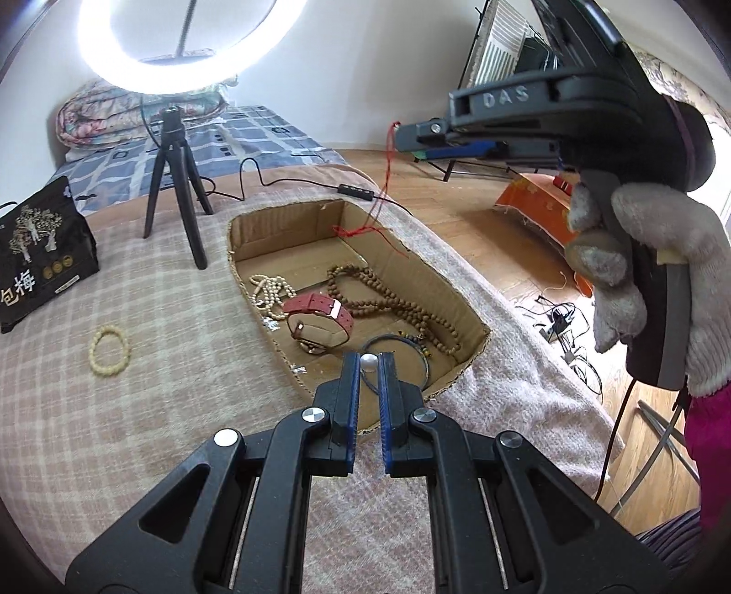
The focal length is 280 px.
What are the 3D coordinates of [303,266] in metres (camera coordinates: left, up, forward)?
(0.076, 0.026, 0.336)

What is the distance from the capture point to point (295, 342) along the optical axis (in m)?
0.259

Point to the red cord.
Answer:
(386, 182)

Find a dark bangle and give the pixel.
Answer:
[411,342]

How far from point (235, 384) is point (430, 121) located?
0.247 m

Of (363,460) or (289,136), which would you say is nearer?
(363,460)

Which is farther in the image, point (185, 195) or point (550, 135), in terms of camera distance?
point (185, 195)

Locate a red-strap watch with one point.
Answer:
(320,315)

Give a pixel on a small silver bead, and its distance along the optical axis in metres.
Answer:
(368, 361), 0.120 metres

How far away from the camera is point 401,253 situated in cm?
31.7

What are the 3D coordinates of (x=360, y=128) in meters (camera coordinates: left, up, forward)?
(0.042, 1.102, 1.725)

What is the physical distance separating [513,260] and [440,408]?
1136 millimetres

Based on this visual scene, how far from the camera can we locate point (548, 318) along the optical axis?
3.005 feet

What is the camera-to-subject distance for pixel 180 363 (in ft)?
0.702

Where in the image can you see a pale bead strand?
(270, 292)

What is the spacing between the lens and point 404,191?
1421 millimetres

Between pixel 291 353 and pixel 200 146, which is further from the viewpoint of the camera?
pixel 200 146

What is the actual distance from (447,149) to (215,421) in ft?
0.873

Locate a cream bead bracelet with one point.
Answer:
(108, 349)

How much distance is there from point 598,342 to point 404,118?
2.153m

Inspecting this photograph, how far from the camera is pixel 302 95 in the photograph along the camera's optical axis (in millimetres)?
1363

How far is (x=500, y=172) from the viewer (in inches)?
93.95

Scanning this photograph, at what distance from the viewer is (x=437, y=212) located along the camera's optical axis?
1337mm
